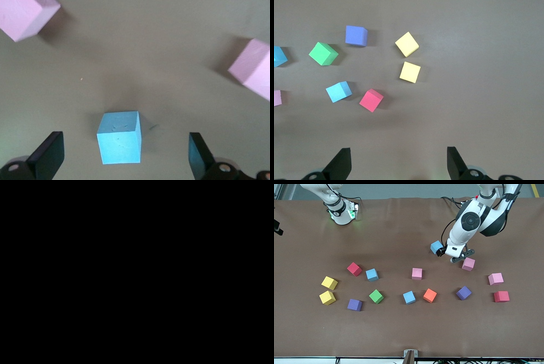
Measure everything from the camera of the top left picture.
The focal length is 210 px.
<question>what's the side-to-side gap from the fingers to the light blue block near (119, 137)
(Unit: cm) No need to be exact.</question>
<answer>2 centimeters left</answer>
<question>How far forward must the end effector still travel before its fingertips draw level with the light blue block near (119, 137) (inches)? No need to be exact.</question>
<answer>6 inches</answer>
